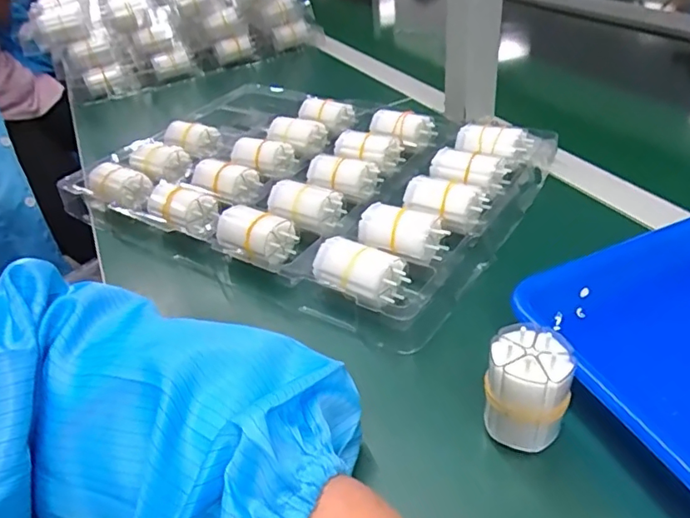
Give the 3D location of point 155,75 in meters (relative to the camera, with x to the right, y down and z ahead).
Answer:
(-0.296, -0.286, 0.839)

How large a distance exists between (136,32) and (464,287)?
0.671m

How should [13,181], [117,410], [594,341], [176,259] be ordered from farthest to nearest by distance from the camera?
1. [13,181]
2. [176,259]
3. [594,341]
4. [117,410]

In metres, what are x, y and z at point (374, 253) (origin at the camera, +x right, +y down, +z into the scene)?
(0.020, -0.004, 0.371)

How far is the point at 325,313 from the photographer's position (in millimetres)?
386

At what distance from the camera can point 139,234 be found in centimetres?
49.8

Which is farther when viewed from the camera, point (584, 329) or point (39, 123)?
point (39, 123)

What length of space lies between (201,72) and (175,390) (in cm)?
73.2

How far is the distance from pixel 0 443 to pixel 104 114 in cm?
73.5

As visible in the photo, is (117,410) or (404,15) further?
(404,15)

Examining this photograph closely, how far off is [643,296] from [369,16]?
8.658 feet

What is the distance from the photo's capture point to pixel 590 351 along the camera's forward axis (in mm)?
339

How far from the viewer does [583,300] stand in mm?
353

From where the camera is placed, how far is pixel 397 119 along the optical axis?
551mm

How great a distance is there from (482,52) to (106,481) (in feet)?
1.683

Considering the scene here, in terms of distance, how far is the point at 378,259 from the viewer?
0.368 meters

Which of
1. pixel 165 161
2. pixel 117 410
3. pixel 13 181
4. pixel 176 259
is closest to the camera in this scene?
pixel 117 410

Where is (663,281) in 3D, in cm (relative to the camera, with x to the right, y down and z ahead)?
(21.2, 1.5, 35.7)

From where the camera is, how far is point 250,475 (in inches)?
7.95

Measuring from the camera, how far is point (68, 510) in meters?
0.233

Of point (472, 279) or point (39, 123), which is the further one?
point (39, 123)

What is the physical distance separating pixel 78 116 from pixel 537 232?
0.746 meters

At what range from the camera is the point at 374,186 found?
18.95 inches
